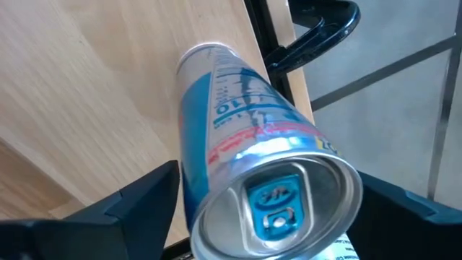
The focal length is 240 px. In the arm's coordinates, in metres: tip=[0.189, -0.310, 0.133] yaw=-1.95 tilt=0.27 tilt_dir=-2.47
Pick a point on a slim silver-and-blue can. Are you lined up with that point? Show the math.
Slim silver-and-blue can: pixel (252, 151)
Going straight down, the gripper lands at: (258, 170)
Offset right in the image ≈ -0.013 m
Offset up in the image ≈ 0.033 m
Image right, in the arm's axes = (cos(yaw), sin(yaw)) = (cos(-1.95), sin(-1.95)) = (-0.370, -0.929)
Image up, in the arm's axes = (-sin(yaw), cos(yaw)) = (0.929, -0.370)
Move = offset right × image right + offset up × image up = -0.013 × (-0.370, -0.929) + 0.033 × (0.929, -0.370) = (0.035, 0.000) m
Target = tip + move = (0.189, -0.310) + (0.035, 0.000) = (0.224, -0.310) m
Distance to move = √(0.035² + 0.000²) = 0.035 m
Lined up (within 0.02 m)? 0.035 ≥ 0.02, so no
